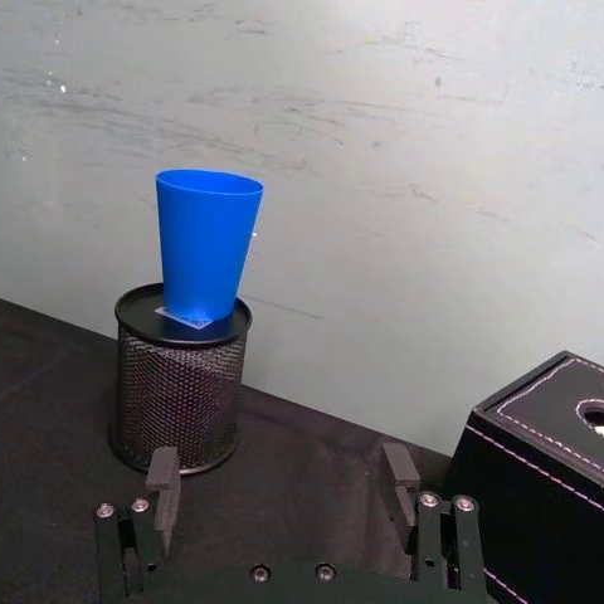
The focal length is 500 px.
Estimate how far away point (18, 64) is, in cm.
71.9
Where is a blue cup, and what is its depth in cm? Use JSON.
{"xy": [205, 246], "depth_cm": 27.5}
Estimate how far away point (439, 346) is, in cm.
59.4
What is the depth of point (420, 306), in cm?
58.7
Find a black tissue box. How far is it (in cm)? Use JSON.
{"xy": [559, 466], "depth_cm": 21.9}
